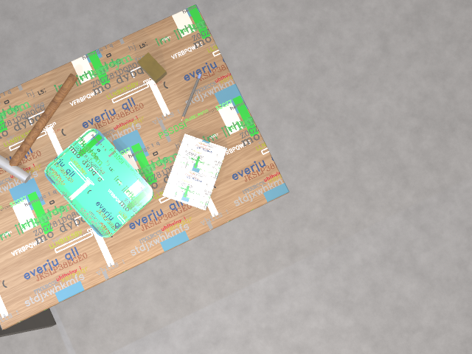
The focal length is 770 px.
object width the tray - 26cm.
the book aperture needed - 12cm.
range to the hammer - 206cm.
